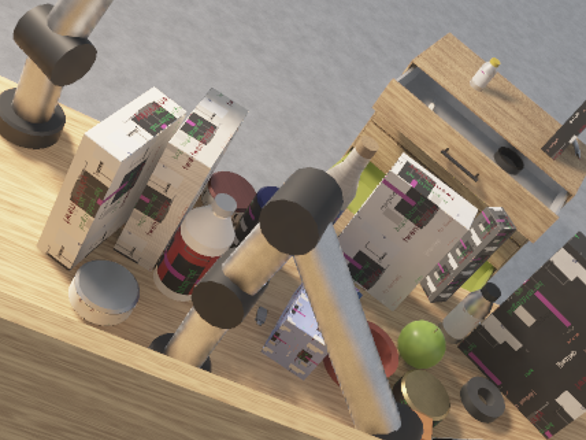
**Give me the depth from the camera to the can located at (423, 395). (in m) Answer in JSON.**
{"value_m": 1.20}

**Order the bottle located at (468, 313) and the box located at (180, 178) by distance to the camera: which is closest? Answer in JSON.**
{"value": "box"}

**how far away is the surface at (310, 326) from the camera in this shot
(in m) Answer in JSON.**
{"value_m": 1.12}

